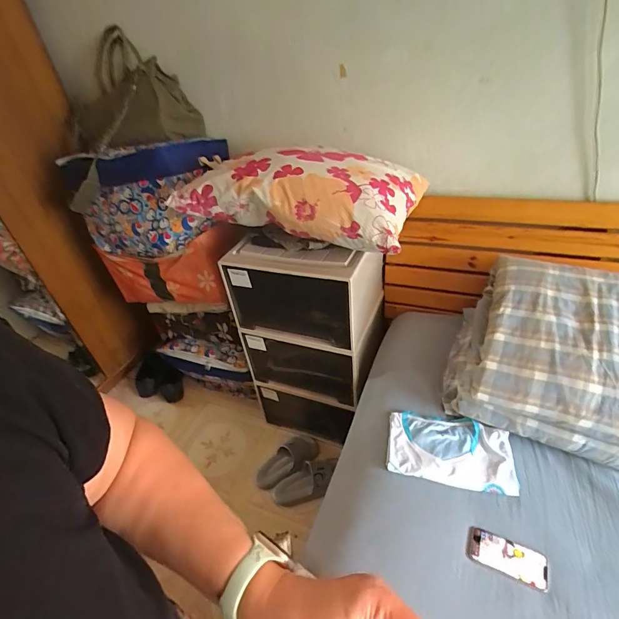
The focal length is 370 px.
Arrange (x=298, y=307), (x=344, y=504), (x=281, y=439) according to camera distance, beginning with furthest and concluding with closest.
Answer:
(x=281, y=439) > (x=298, y=307) > (x=344, y=504)

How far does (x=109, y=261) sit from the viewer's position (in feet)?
4.79

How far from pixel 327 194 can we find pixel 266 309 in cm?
42.0

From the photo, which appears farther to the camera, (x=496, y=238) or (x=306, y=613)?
(x=496, y=238)

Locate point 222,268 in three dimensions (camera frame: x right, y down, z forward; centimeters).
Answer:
(-26.5, -12.5, 114.5)

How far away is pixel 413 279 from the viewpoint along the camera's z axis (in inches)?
53.94

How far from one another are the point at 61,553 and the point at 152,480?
0.15 metres

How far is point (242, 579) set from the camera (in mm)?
284

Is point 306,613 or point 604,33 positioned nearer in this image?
point 306,613

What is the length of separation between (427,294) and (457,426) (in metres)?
0.51

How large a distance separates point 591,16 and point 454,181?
1.797 feet

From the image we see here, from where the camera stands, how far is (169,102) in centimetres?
121.8

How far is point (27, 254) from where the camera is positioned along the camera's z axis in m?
1.50

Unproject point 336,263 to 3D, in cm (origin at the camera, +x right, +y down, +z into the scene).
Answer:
(7.7, -13.3, 108.4)

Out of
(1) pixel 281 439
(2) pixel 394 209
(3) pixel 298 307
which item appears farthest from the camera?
(1) pixel 281 439

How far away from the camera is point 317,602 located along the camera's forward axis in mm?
263

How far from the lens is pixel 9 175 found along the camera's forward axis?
1384mm

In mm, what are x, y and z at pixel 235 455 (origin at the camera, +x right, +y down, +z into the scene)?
(-306, 602, 1544)

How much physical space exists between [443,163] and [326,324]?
75.2cm

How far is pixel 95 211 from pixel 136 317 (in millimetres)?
484

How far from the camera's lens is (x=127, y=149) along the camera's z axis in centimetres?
119.9

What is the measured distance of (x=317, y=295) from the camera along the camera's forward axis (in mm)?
1089

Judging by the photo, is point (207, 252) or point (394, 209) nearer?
point (394, 209)
